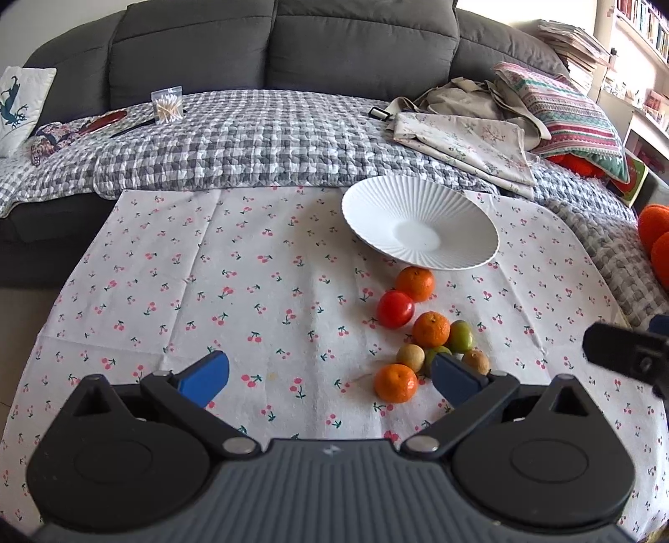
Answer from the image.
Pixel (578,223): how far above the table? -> about 4.6 centimeters
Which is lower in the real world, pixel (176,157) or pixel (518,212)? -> pixel (518,212)
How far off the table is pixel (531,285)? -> about 0.0 centimeters
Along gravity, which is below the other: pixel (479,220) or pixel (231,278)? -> pixel (231,278)
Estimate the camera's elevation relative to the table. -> about 25.1 centimeters
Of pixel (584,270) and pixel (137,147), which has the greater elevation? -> pixel (137,147)
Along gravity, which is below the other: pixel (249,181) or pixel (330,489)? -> pixel (249,181)
